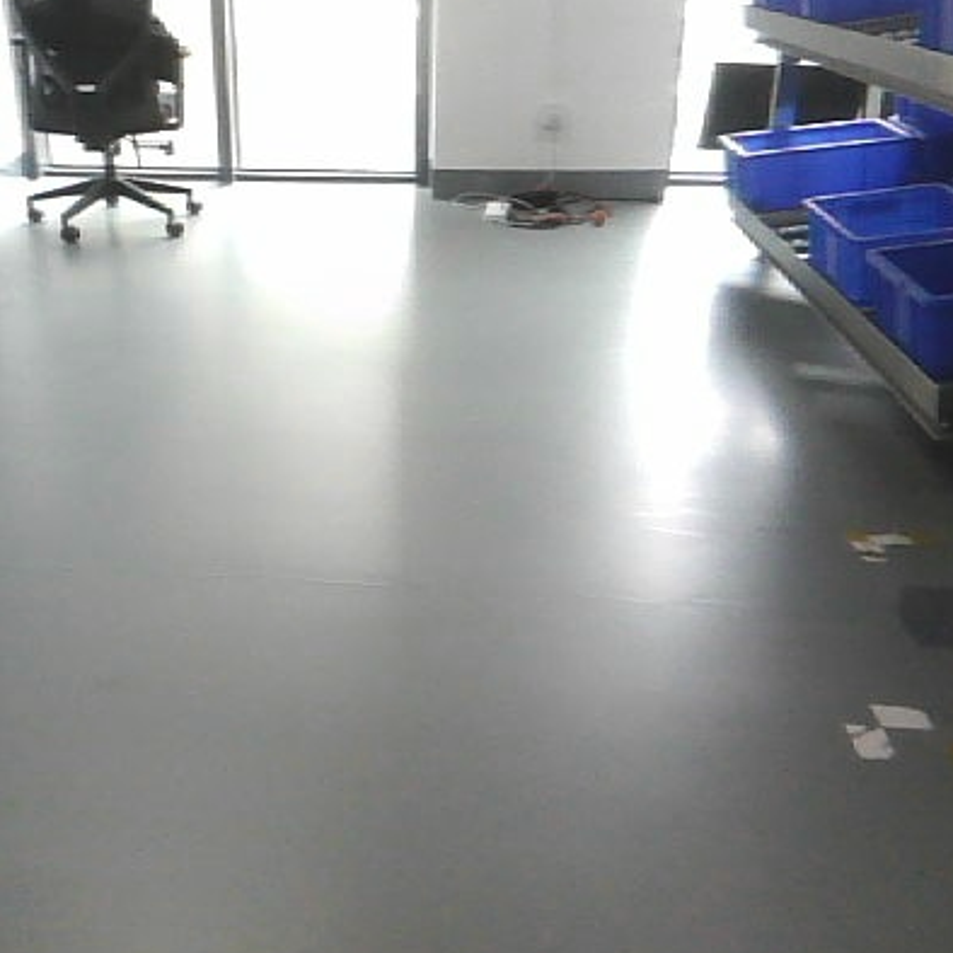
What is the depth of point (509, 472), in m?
2.423
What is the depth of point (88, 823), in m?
1.437
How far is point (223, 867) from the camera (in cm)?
137.8
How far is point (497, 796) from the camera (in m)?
1.478
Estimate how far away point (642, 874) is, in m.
1.359
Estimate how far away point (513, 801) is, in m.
1.467
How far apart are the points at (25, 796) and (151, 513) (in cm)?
78.5
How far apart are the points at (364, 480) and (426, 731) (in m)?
0.792
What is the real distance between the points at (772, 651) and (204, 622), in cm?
85.1
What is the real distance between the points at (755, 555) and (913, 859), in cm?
73.8
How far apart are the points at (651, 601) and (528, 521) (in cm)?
30.4
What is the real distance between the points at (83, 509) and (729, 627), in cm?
118.4
